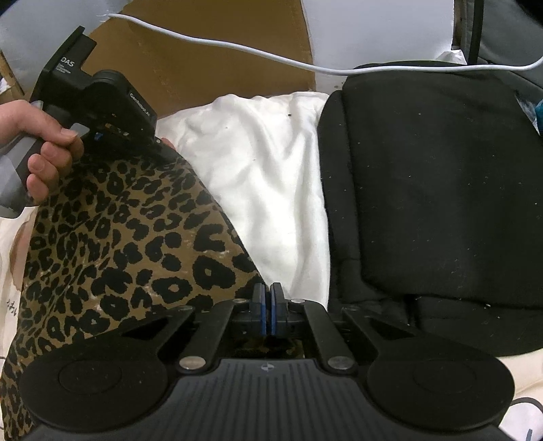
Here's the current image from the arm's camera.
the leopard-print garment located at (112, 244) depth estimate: 20.6 centimetres.
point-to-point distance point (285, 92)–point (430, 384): 37.5 centimetres.
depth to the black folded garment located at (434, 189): 13.8 centimetres.
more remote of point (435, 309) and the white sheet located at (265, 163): The white sheet located at (265, 163).
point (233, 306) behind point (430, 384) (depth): 5.5 centimetres.
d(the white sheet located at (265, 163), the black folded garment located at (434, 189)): 14.7 centimetres.
